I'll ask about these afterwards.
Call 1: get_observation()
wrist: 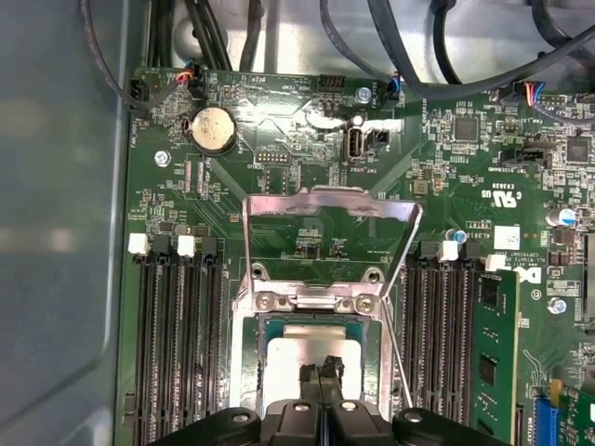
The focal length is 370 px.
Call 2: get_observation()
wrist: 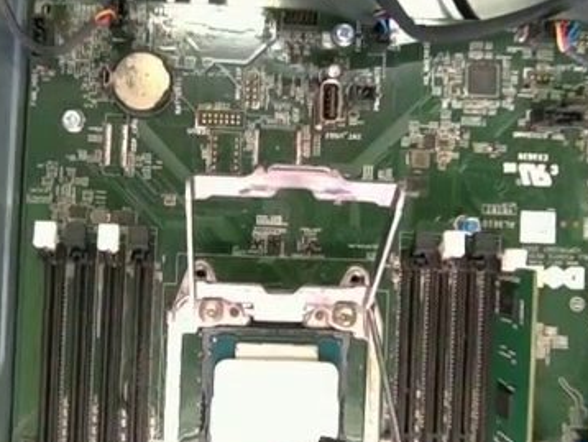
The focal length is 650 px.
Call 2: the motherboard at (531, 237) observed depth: 243 mm
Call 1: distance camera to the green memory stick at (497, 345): 157 mm
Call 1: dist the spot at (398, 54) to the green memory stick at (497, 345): 127 mm
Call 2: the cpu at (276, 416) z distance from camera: 224 mm
